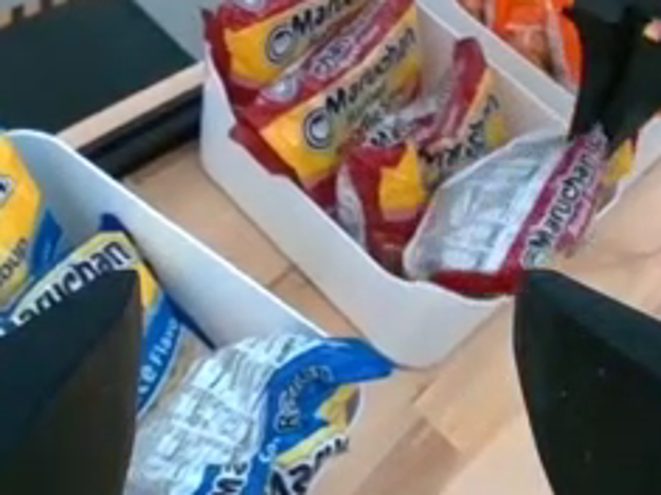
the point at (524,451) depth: 464 millimeters
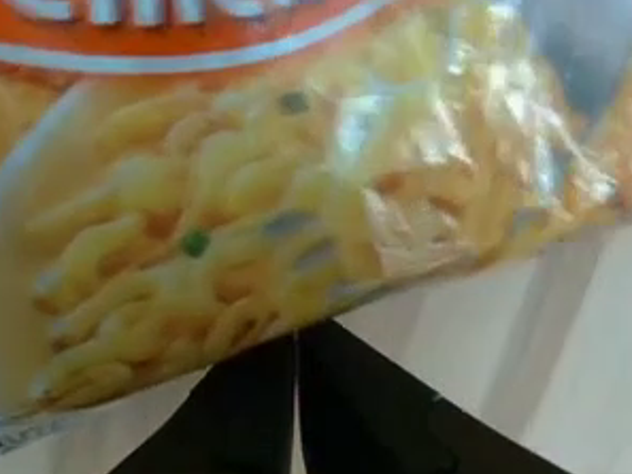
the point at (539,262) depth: 134 millimeters
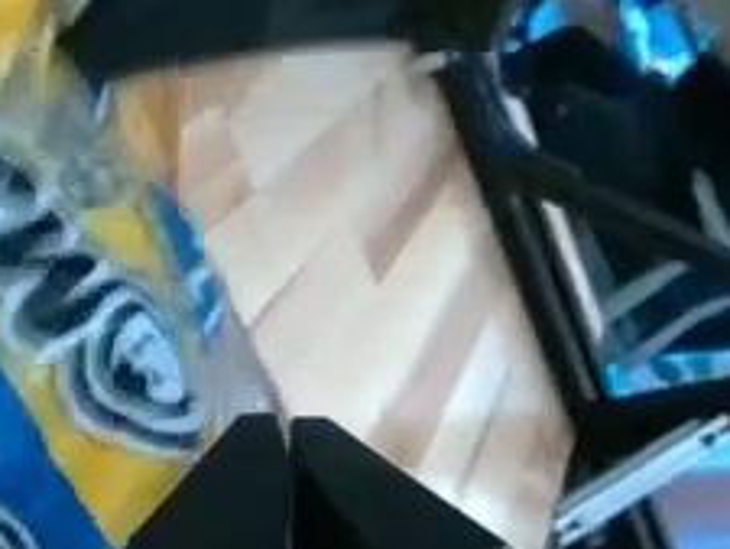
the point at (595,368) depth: 927 millimeters
